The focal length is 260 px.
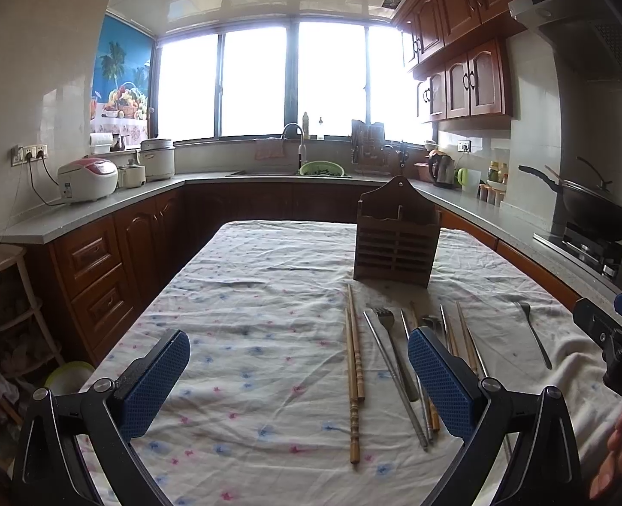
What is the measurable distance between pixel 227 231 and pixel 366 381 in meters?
0.576

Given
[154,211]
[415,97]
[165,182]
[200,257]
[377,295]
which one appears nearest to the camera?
[377,295]

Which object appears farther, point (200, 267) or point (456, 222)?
point (456, 222)

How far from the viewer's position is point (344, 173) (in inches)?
74.42

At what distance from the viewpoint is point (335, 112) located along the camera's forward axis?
82.20 inches

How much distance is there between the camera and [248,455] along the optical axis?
16.7 centimetres

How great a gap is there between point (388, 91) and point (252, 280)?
231.2 cm

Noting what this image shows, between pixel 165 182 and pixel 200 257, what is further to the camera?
pixel 165 182

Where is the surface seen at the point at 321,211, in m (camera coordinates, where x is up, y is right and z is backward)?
(0.258, 0.068, -1.635)

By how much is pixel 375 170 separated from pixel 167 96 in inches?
81.30

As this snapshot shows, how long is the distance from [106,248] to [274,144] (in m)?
1.517

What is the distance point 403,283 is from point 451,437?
0.312m

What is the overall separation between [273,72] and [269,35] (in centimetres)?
41.2

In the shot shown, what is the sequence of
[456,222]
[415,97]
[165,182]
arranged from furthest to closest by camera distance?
1. [415,97]
2. [165,182]
3. [456,222]

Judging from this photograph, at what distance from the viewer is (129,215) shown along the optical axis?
1024 millimetres

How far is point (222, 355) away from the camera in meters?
0.281

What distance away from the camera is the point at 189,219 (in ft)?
5.393

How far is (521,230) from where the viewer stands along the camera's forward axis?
2.288 feet

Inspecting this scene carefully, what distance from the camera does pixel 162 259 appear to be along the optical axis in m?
1.359

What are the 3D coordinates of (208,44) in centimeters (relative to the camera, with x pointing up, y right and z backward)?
(197.3, -93.2, -178.8)

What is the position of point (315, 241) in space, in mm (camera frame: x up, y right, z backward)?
(27, 12, -645)

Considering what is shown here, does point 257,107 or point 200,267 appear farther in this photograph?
point 257,107

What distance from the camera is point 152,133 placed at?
2.035 metres
